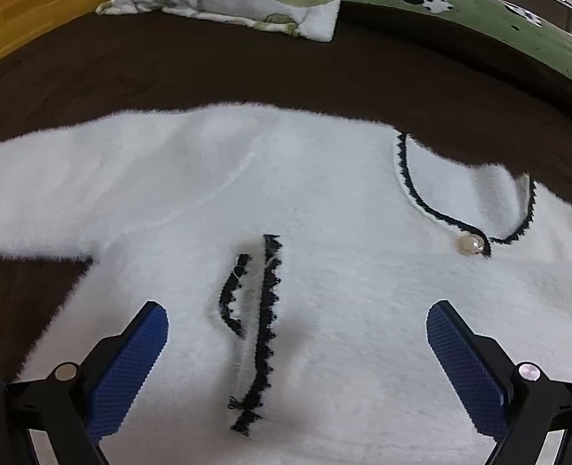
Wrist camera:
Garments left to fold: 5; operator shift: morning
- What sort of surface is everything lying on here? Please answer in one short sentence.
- Everything is lying on a dark brown fabric surface.
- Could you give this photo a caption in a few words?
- Fluffy white garment with black trim
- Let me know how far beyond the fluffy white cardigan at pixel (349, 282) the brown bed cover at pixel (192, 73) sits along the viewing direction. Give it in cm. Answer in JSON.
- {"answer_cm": 18.8}
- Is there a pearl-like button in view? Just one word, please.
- Yes
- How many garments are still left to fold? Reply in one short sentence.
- There are 5 garments left to fold.
